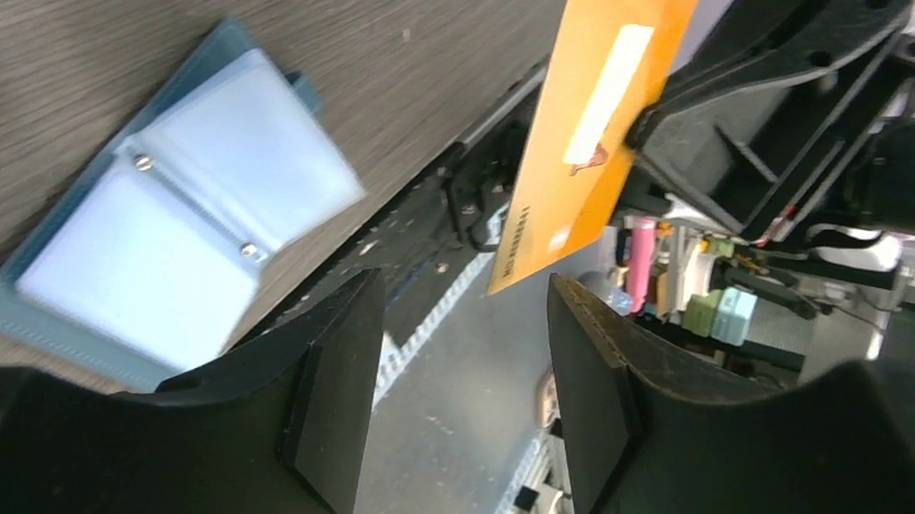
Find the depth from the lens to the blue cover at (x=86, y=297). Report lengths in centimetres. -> 21.0 cm
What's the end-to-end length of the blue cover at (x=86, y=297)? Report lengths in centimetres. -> 16.0 cm
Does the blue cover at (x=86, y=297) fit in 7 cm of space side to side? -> No
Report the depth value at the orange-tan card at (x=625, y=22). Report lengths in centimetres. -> 12.4 cm
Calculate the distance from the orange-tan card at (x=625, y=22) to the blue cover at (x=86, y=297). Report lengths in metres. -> 0.217 m
